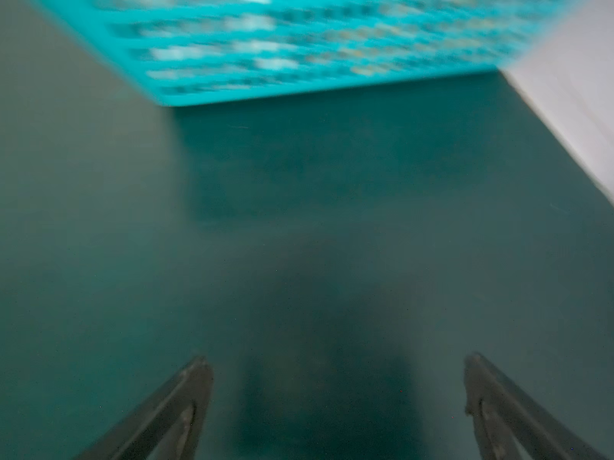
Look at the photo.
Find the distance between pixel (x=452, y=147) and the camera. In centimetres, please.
17.9
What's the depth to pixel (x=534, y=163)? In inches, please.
6.8
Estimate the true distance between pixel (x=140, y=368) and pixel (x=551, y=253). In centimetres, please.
23.6
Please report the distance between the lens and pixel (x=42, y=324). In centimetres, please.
14.2
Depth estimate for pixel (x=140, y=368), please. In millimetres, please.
133
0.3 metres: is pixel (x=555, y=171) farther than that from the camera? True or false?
false
